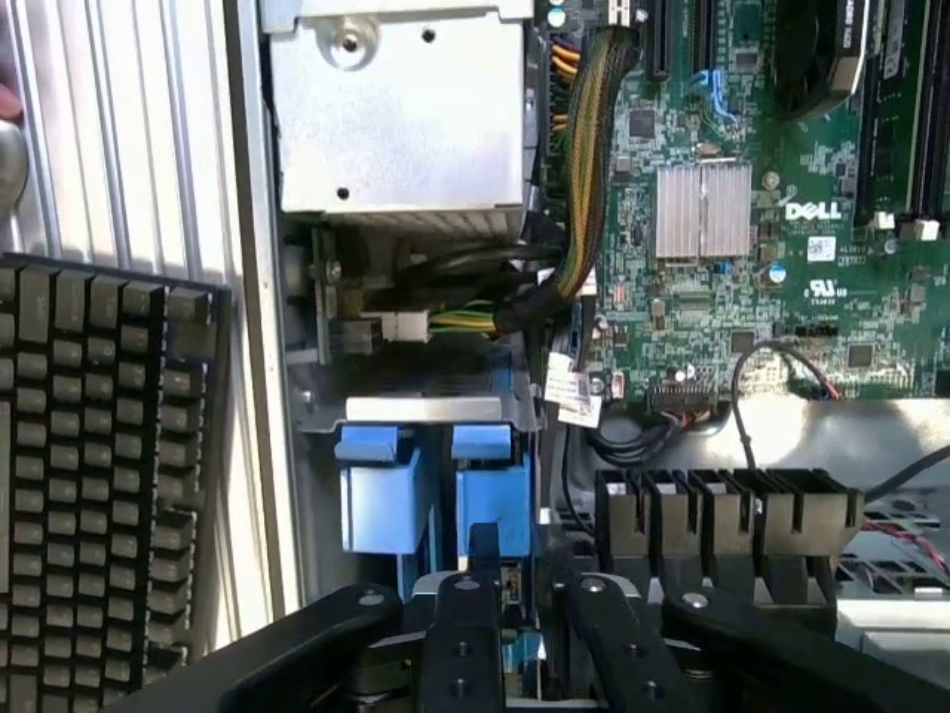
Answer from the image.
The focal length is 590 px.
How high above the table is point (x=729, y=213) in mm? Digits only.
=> 24
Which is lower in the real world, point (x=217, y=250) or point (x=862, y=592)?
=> point (x=217, y=250)
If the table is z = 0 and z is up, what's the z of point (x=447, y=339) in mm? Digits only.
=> 84
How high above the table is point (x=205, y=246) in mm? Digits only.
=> 0
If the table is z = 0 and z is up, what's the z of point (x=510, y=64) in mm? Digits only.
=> 164
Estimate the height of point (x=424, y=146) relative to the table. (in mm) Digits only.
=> 166
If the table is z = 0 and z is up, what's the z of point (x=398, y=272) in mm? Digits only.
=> 87
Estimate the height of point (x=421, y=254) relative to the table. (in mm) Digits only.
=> 90
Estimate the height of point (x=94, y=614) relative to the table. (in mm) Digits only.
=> 39
